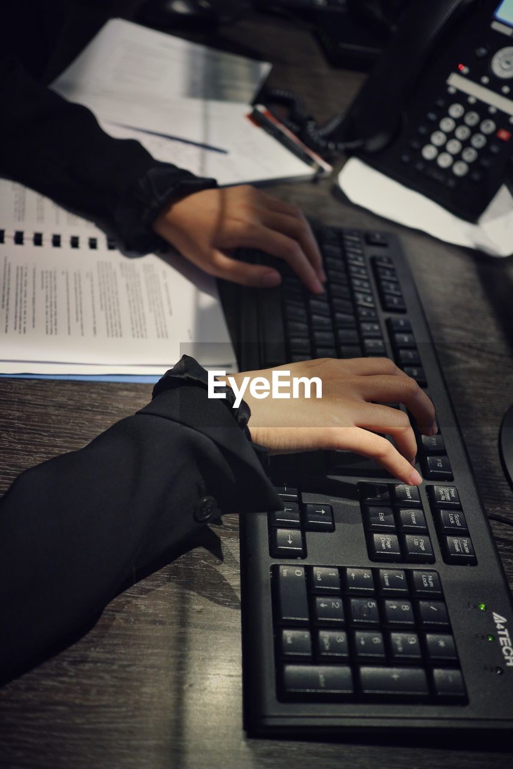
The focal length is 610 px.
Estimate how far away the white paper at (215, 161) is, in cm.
83.2
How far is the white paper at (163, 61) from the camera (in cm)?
95.8
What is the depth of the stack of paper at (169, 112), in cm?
89.8
